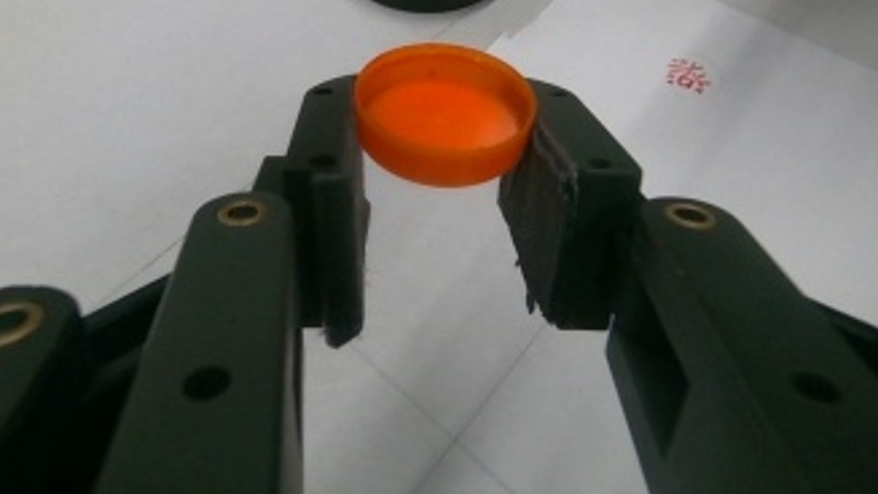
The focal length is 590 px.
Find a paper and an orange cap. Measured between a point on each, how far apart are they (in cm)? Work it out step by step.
Paper: pixel (763, 127), depth ~ 19.5 cm
Orange cap: pixel (444, 100), depth ~ 8.4 cm
Offset in the image plane ~ 11.7 cm
Depth offset = 19.5 - 8.4 = 11.1 cm
Straight-line distance = sqrt(offset in the image plane**2 + depth offset**2) = sqrt(11.7**2 + 11.1**2) = 16.1 cm
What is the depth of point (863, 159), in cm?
18.8
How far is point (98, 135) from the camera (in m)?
0.189
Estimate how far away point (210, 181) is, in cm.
17.9
